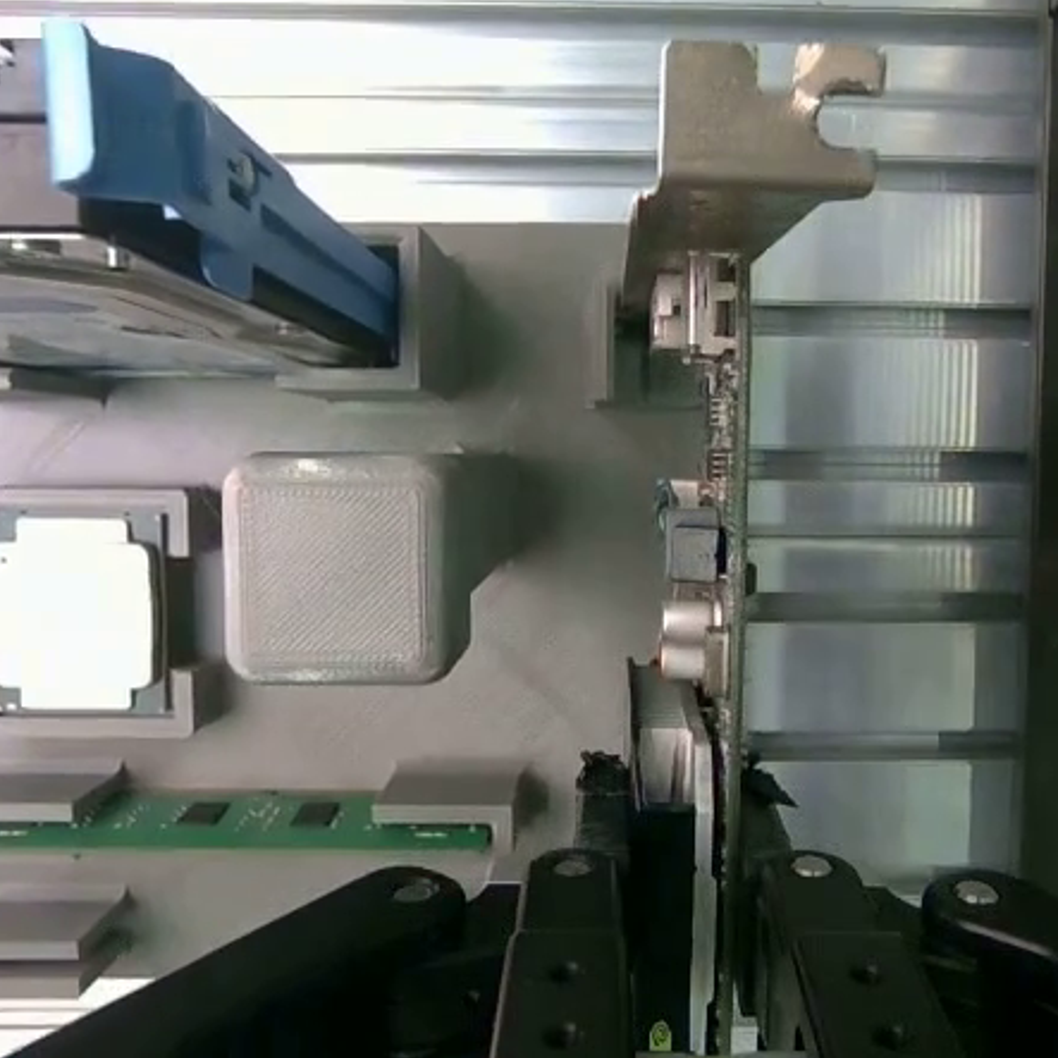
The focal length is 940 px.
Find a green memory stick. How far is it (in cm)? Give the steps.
Location: (230, 817)
Opposite edges: (41, 822), (478, 822)
Apparent size = 478 − 41 = 437 px
True size ≈ 11.2 cm
Depth = focal length × true size ÷ apparent size = 940 × 11.2 ÷ 437 = 24.1 cm
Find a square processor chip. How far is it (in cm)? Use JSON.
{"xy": [75, 614], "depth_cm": 23.8}
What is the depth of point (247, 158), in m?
0.130
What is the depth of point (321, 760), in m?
0.258
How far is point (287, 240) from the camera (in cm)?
14.9
